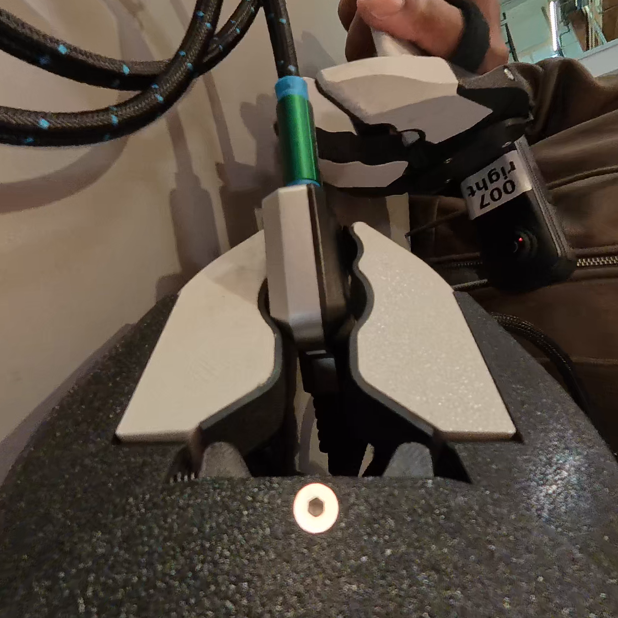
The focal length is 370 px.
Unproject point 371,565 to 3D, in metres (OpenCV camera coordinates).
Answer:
(0.008, 0.030, 0.049)

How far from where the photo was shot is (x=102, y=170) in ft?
0.336

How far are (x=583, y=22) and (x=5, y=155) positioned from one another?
6.269 metres

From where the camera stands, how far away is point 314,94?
17.2 cm

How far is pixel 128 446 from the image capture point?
0.216 ft

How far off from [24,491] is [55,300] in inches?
1.82

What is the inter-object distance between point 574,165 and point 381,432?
1.069 ft

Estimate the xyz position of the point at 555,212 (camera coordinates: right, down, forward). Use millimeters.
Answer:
(137, -55, 195)

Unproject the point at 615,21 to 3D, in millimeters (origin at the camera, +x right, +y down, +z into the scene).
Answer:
(3593, -3381, 3757)

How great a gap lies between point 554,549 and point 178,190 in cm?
12.8

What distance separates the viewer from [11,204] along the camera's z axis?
84 mm

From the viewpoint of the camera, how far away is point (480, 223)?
221mm

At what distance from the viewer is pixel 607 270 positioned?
239 mm

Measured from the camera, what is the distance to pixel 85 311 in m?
0.097

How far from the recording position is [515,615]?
0.046 meters

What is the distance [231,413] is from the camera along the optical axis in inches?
2.74

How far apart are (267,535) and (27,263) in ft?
0.262

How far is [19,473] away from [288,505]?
43mm
